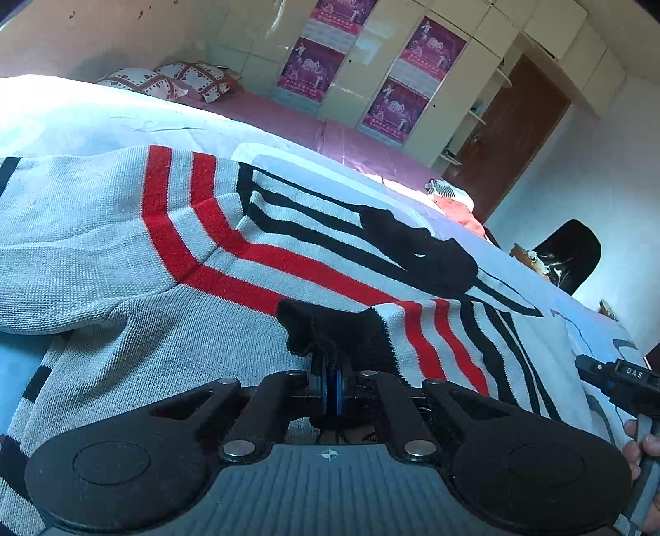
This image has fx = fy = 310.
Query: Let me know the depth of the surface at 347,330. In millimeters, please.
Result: 143 mm
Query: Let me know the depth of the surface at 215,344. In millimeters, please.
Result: 134 mm
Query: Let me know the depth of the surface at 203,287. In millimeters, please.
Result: 152 mm
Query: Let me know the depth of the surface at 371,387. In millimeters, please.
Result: 97 mm
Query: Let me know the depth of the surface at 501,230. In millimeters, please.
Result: 3140 mm
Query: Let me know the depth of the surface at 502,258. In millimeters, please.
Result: 432 mm
